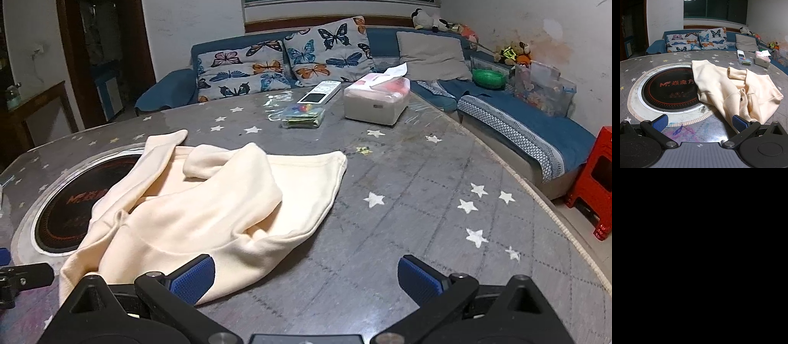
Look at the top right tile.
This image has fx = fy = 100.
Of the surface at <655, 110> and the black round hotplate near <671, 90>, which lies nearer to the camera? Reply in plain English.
In the comparison between the surface at <655, 110> and the black round hotplate near <671, 90>, the closer to the camera is the surface at <655, 110>.
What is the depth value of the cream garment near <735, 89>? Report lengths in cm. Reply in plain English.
In camera coordinates, the cream garment near <735, 89> has a depth of 21.8cm.
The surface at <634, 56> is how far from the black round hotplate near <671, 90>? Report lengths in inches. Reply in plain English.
The segment joining the black round hotplate near <671, 90> and the surface at <634, 56> has a length of 124.3in.
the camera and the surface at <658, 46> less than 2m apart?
Yes
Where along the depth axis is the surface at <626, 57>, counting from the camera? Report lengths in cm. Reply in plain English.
The distance between the lens and the surface at <626, 57> is 197.2cm.
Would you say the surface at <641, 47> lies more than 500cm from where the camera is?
No
